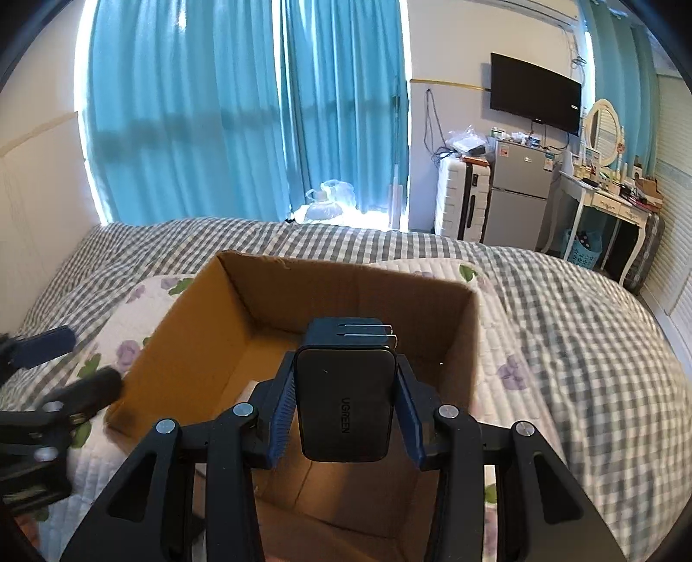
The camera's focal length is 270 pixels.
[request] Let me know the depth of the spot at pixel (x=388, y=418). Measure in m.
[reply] Approx. 0.102 meters
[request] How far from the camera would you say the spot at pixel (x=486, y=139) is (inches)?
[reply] Approx. 50.0 inches
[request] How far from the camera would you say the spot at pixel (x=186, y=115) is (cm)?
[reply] Approx. 88.0 centimeters
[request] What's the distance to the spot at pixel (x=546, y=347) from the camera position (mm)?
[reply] Approx. 230 millimeters
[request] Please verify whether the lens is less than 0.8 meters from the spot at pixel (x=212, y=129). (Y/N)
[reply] N
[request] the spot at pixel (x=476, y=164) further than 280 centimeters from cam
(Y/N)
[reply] N
